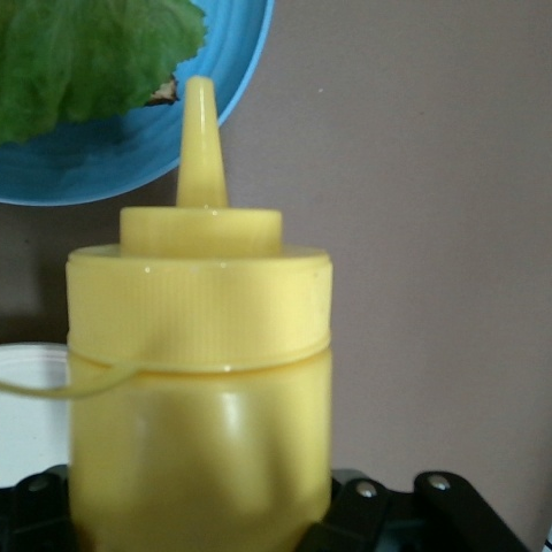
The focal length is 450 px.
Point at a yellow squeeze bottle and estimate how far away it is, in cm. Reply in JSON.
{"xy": [200, 454], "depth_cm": 8.1}
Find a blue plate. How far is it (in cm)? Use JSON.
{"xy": [98, 160], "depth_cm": 20.8}
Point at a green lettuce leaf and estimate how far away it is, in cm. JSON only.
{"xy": [22, 66], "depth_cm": 16.9}
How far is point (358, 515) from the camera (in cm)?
10.0
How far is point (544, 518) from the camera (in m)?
0.440
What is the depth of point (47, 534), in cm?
8.7
